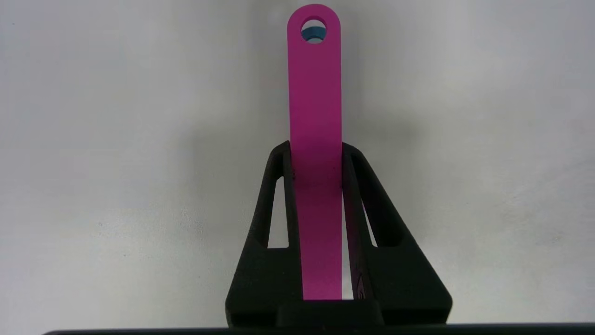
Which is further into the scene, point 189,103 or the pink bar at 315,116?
point 189,103

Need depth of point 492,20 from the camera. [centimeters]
12.9 centimetres

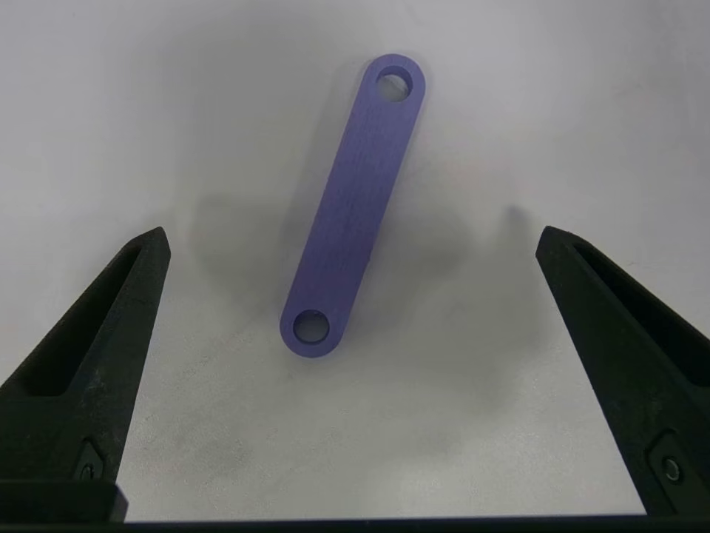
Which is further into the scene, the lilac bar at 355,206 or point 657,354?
the lilac bar at 355,206

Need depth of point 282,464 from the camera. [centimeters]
13.9 centimetres

